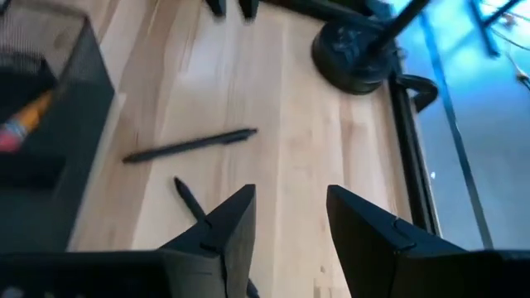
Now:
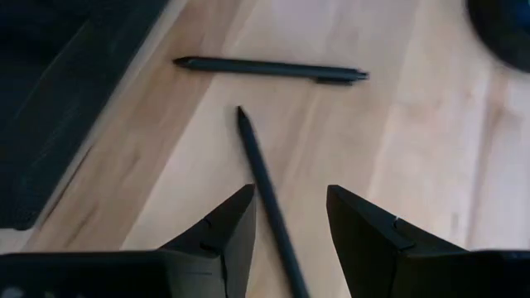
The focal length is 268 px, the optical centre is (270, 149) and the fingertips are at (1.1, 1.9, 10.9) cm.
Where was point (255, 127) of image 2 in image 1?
[190, 187]
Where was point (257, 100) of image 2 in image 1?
[186, 168]
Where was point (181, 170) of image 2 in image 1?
[147, 232]
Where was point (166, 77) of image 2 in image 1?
[118, 172]
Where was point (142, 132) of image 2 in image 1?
[113, 214]
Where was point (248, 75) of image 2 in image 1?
[175, 154]
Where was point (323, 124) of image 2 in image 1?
[235, 171]
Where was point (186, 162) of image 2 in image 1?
[149, 225]
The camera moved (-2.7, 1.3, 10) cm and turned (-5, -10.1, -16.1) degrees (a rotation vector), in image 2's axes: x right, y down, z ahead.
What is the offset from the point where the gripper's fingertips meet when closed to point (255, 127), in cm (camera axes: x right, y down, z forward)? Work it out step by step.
Match in image 1: (190, 187)
Lens distortion: small
Without the rotation = (190, 187) rotated by (5, 10.1, 16.1) degrees = (235, 146)
Parallax in x = 235 − 255 = -20 px
Pixels from centre = 235 − 270 = -35 px
Depth = (focal length × move right − pixels from centre × move ahead) / parallax = (268 × (-2.7) − (-35) × 10) / (-20) = (-723.6 − (-350)) / (-20) = -373.6 / (-20) = 18.7 cm
Right of the camera = (x − centre x) × depth / focal length = (255 − 270) × 18.7 / 268 = -1.0 cm
Down from the camera = (y − centre y) × depth / focal length = (127 − 149) × 18.7 / 268 = -1.5 cm
Offset = (right, down, depth) − fingertips = (-1.0, -1.5, 18.7) − (1.1, 1.9, 10.9) = (-2.1, -3.4, 7.8) cm
Would closing now pinch that exact spot? no
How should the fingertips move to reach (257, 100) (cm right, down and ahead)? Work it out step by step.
Match in image 1: (186, 168)
Lens distortion: small
Without the rotation = (186, 168) rotated by (5, 10.1, 16.1) degrees = (236, 128)
Parallax in y = 128 − 100 = 28 px
Pixels from centre = 128 − 149 = -21 px
Depth = (focal length × move down − pixels from centre × move ahead) / parallax = (268 × 1.3 − (-21) × 10) / 28 = (348.4 − (-210)) / 28 = 558.4 / 28 = 19.9 cm
Right of the camera = (x − centre x) × depth / focal length = (257 − 270) × 19.9 / 268 = -1.0 cm
Down from the camera = (y − centre y) × depth / focal length = (100 − 149) × 19.9 / 268 = -3.6 cm
Offset = (right, down, depth) − fingertips = (-1.0, -3.6, 19.9) − (1.1, 1.9, 10.9) = (-2.1, -5.5, 9.0) cm
Would closing now pinch that exact spot? no
